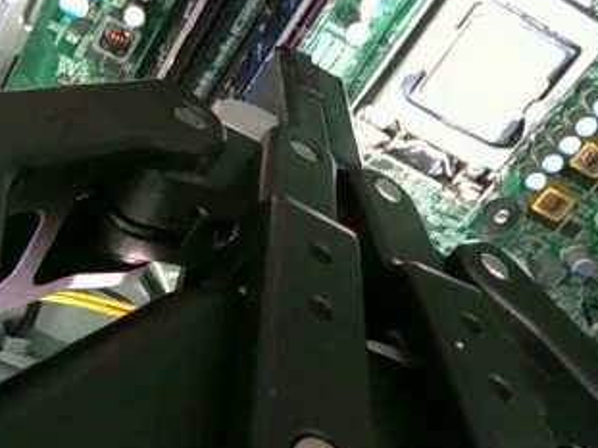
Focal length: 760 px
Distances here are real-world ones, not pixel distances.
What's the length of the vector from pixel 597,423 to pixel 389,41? 137 mm
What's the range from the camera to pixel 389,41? 215 mm
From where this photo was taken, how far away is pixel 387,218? 121 mm
